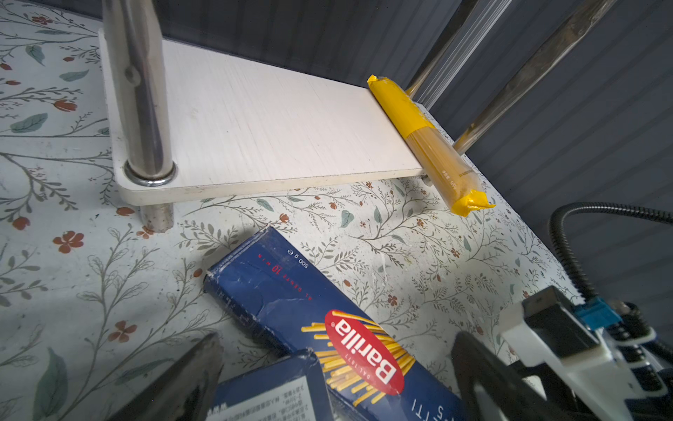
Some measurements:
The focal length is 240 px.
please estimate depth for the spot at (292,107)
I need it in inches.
~11.9 in
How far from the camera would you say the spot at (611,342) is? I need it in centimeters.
~14.8 cm
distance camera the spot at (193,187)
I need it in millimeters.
~179 mm
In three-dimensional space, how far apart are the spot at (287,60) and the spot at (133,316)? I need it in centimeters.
~53.5 cm
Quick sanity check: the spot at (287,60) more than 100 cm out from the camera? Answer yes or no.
no
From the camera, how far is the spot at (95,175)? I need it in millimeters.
~212 mm
